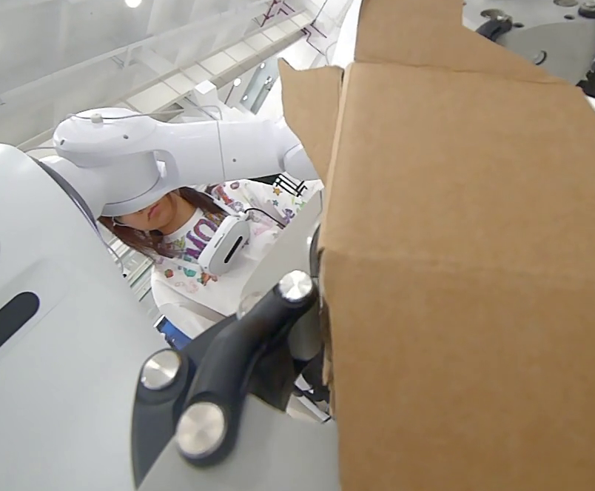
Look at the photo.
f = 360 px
The point at (158, 296) lies at roughly 96 cm from the camera.
The distance from the camera to the point at (10, 440) is 33 cm.
The segment joining the point at (288, 42) and the carton at pixel (514, 294) has a length of 716 cm.
Comparing the point at (288, 42) and the point at (252, 326), the more distant object is the point at (288, 42).
The vector from the point at (252, 326) to the point at (11, 92) has a length of 558 cm.
